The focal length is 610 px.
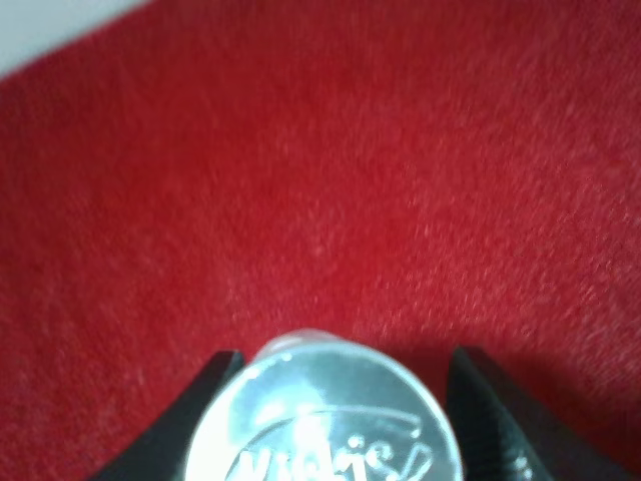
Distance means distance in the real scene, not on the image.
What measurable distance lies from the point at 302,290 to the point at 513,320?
0.187ft

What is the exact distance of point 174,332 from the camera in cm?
17.3

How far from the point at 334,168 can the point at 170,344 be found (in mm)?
69

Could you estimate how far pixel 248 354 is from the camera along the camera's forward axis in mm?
168

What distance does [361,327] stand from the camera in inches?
6.55

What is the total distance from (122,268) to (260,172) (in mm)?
50

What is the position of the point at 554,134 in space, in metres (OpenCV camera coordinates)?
(0.067, -0.029, 0.175)

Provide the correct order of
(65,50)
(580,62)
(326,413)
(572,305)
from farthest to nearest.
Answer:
(65,50) > (580,62) > (572,305) > (326,413)

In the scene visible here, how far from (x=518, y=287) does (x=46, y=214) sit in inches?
5.55

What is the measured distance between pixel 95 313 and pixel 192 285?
29mm

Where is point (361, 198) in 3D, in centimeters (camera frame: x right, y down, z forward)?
(1.2, -1.1, 17.8)

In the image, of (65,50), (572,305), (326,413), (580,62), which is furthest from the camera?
(65,50)

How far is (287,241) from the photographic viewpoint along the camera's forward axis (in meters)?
0.177

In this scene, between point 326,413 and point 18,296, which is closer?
point 326,413

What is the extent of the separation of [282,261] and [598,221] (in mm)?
87

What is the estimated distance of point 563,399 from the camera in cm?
15.4

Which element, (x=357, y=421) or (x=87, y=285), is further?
(x=87, y=285)

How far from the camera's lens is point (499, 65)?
18.4 centimetres

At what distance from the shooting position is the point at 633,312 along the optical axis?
157mm

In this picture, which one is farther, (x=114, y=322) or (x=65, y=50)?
(x=65, y=50)

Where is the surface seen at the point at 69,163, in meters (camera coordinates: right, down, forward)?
(-0.079, -0.023, 0.194)

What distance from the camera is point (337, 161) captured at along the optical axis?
0.182 metres

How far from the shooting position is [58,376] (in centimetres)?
17.4
